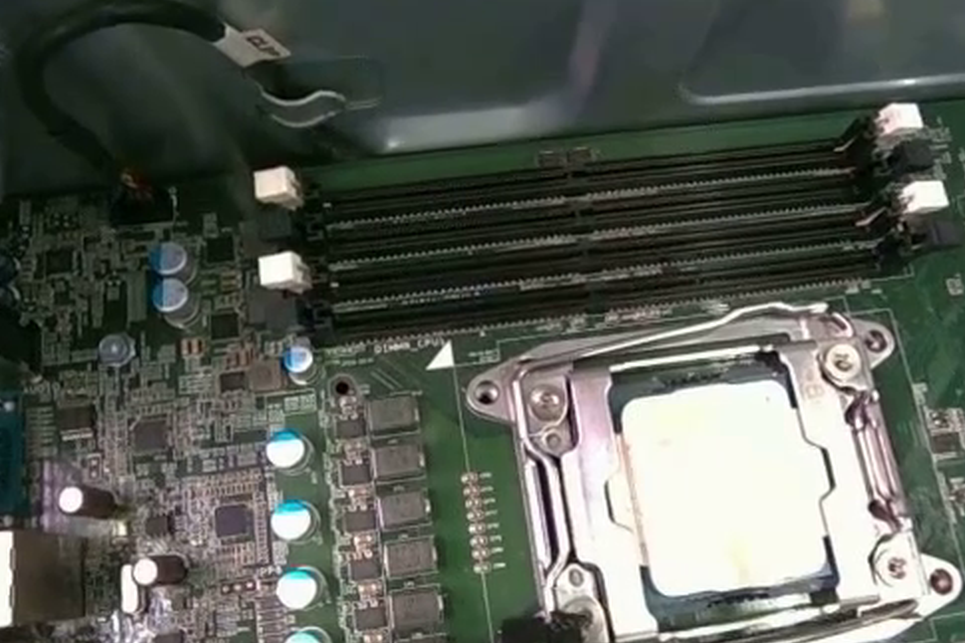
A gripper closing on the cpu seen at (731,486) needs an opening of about 4.4cm.
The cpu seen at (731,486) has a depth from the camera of 17.0cm.
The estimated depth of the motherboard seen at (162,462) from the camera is 17.2cm.
